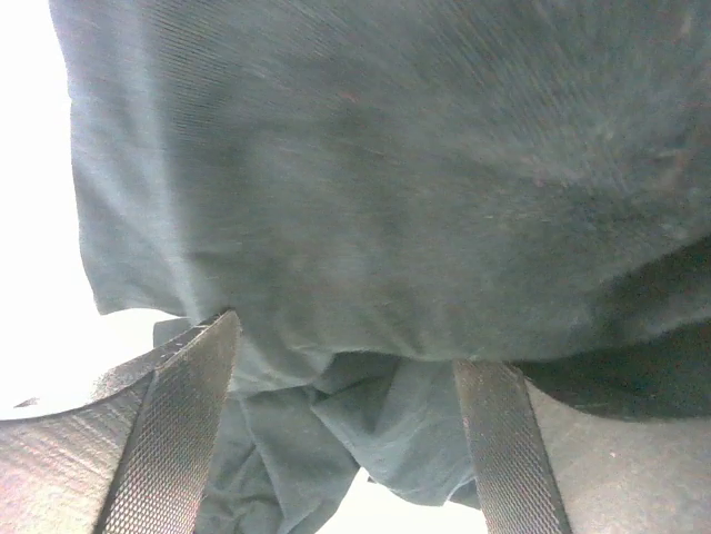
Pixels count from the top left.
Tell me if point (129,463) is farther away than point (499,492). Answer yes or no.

No.

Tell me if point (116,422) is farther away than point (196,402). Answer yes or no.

No.

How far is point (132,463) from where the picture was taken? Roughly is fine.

Roughly 77 mm.

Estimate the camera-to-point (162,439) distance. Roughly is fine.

Roughly 89 mm.

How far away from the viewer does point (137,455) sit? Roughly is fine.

Roughly 79 mm.

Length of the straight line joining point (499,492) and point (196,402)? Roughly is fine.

Roughly 77 mm.

